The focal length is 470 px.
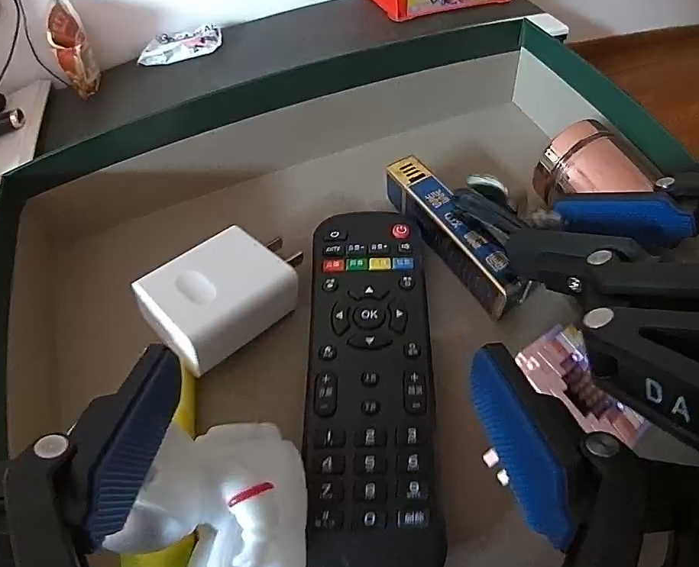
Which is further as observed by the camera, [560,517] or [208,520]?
[208,520]

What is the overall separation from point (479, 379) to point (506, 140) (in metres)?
0.170

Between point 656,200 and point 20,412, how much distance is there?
0.748 ft

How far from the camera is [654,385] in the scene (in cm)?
7.8

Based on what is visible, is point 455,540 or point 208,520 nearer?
point 208,520

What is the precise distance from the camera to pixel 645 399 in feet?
0.270

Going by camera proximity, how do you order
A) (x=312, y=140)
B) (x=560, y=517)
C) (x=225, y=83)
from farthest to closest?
(x=225, y=83), (x=312, y=140), (x=560, y=517)

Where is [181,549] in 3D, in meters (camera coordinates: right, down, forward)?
(-0.051, 0.086, 0.125)

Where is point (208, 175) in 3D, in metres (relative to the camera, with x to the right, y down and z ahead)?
(-0.069, -0.052, 0.218)

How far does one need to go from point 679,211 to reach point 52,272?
260mm

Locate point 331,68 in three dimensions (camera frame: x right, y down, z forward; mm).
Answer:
(-7, -98, 199)

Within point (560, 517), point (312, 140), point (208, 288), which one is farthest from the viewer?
point (312, 140)

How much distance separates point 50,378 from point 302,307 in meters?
0.113

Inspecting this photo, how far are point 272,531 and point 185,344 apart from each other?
0.235 feet

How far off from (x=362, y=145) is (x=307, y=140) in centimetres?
3.1

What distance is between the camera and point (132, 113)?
2.640ft

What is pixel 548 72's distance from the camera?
8.30 inches

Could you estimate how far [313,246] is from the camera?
0.192 meters

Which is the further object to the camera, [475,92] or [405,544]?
[475,92]

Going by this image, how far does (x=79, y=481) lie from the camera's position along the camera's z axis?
0.220ft

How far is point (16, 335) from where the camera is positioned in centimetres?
15.2

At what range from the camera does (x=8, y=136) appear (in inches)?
29.51

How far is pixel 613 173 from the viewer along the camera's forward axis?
0.164 meters
